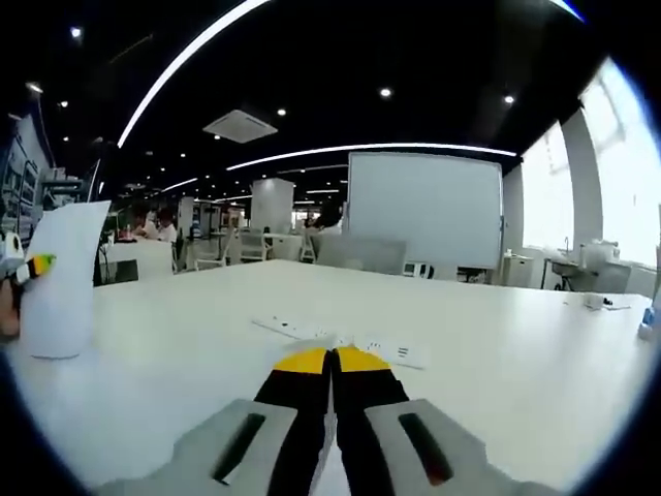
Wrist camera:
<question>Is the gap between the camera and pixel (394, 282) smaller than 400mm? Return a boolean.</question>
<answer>false</answer>
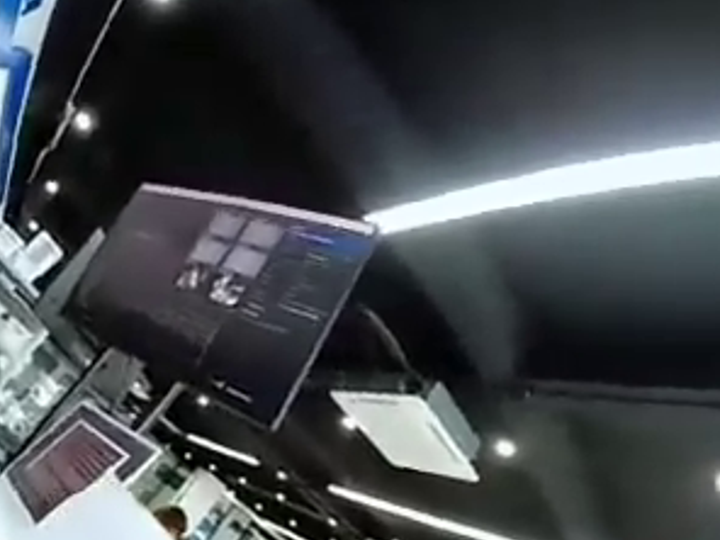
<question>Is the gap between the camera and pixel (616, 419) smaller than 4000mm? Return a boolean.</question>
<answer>true</answer>
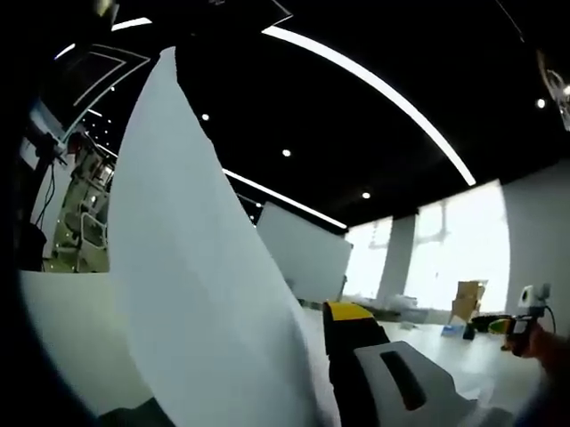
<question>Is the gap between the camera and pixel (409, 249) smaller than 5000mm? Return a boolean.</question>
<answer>true</answer>
